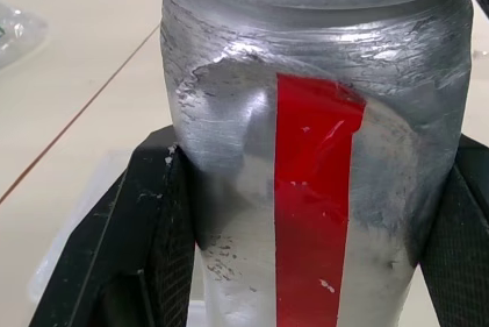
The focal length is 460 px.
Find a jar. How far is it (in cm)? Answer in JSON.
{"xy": [317, 21], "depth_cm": 5.8}
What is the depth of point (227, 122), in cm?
6.7
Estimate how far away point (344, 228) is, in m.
0.070
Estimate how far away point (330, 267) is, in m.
0.075
